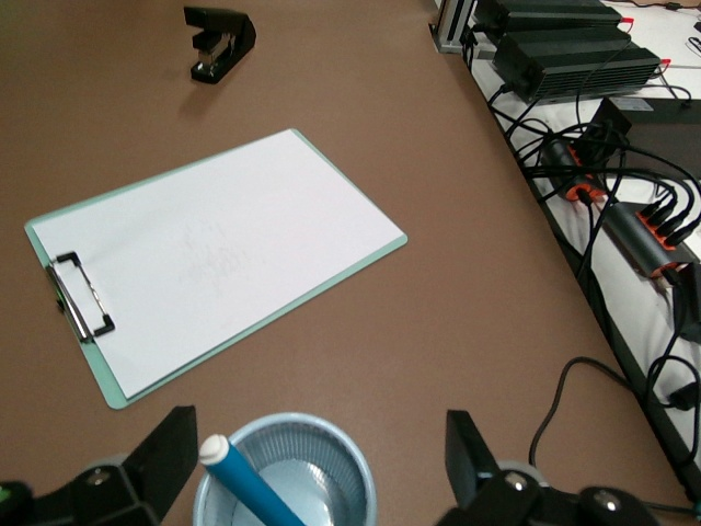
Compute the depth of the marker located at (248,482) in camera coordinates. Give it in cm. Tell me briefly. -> Looking through the camera, the marker located at (248,482) is about 21.2 cm away.
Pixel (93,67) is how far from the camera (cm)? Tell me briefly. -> From where the picture was taken, pixel (93,67) is about 56.8 cm away.
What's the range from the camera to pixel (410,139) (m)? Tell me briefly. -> The camera sees pixel (410,139) at a depth of 0.561 m.
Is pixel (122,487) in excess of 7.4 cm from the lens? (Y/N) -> Y.
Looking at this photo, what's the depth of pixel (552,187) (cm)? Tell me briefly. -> The depth of pixel (552,187) is 55.2 cm.
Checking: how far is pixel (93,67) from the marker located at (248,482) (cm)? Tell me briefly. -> The straight-line distance between pixel (93,67) and the marker located at (248,482) is 59.8 cm.
